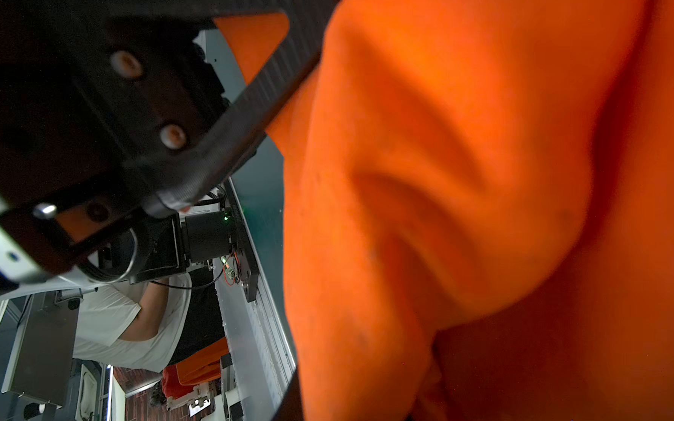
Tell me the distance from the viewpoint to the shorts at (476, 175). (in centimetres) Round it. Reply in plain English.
From where the picture was taken, the shorts at (476, 175) is about 5 cm away.
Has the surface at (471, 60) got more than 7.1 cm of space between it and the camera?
No.
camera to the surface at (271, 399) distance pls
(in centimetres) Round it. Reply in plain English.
The surface at (271, 399) is at a depth of 6 cm.
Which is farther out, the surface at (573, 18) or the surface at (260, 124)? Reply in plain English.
Of the surface at (573, 18) and the surface at (260, 124), the camera is farther from the surface at (260, 124).
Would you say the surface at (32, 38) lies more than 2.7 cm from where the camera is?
Yes.
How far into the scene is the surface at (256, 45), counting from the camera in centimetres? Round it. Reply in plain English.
Looking through the camera, the surface at (256, 45) is about 6 cm away.
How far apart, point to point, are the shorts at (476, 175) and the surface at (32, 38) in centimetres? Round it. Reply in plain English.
The surface at (32, 38) lies at a distance from the shorts at (476, 175) of about 11 cm.
